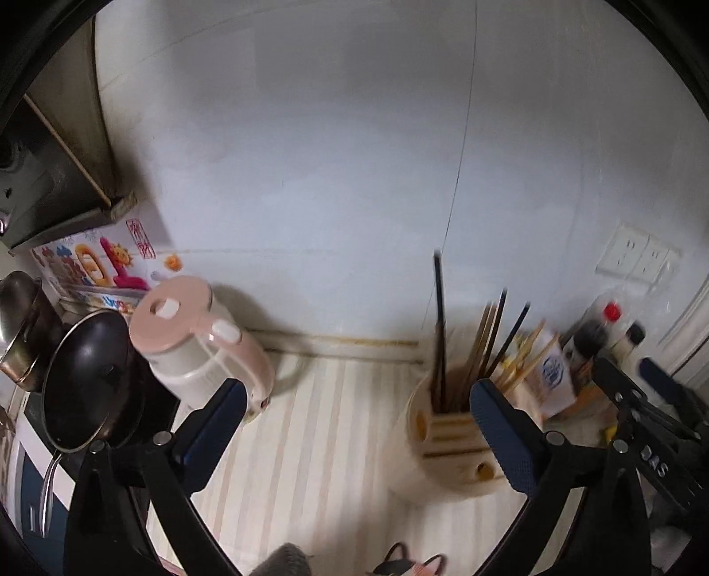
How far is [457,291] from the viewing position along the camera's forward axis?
37.1 centimetres

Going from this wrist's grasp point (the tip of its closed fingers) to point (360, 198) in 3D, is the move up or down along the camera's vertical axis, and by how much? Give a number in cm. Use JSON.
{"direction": "up", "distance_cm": 14.6}

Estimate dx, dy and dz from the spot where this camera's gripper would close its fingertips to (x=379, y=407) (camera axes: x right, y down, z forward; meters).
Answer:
(0.037, 0.147, 0.303)

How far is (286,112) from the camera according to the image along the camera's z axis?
0.212m

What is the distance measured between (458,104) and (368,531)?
53.5 cm

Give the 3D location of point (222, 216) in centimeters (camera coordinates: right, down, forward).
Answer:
(-17.5, -10.8, 30.8)

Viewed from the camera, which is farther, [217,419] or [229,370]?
[229,370]

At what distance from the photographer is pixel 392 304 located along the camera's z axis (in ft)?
1.323

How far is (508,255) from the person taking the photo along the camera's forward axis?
1.028ft

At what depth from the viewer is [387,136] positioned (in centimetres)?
22.8

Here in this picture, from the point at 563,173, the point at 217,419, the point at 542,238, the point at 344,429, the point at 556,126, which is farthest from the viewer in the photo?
the point at 344,429

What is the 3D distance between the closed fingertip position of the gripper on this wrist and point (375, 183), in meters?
0.211

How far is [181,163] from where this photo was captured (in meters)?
0.247

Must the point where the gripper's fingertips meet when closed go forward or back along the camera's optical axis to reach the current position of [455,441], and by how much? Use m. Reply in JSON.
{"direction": "forward", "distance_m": 0.079}

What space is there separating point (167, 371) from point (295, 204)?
0.257 m

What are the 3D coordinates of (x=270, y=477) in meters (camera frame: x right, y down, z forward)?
(-0.137, 0.276, 0.342)

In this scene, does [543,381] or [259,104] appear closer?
[259,104]

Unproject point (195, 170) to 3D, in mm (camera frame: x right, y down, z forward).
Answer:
(-195, -156, 255)

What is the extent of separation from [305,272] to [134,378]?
0.365 meters

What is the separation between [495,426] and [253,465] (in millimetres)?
407

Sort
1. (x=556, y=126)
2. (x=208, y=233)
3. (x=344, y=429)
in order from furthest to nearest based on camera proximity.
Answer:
(x=344, y=429), (x=208, y=233), (x=556, y=126)

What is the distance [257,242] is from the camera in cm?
33.7

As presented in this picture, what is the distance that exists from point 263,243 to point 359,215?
133 millimetres

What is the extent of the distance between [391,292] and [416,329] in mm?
95

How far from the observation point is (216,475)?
1.084 feet

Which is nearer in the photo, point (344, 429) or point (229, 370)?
point (229, 370)

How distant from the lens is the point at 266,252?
1.145ft
